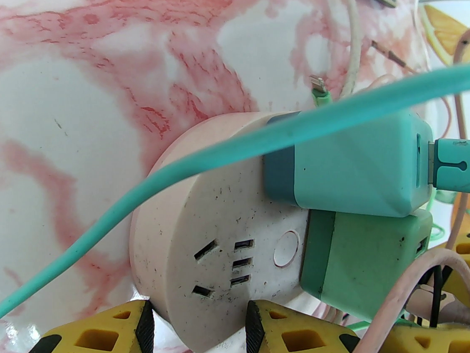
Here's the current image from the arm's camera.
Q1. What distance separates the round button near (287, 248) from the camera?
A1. Approx. 9.6 cm.

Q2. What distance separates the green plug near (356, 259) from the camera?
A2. Approx. 7.8 cm.

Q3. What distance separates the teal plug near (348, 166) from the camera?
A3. Approx. 6.5 cm.

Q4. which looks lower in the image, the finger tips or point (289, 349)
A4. Point (289, 349).

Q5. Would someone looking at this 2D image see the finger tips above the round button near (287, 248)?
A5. Nope.

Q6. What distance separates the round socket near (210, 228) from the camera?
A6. Approx. 8.0 cm.

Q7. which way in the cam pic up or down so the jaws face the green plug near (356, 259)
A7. Up.

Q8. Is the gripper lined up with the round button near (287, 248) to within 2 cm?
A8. Nope.

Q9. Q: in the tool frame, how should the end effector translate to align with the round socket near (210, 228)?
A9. 0.9 cm right / 3.2 cm up.

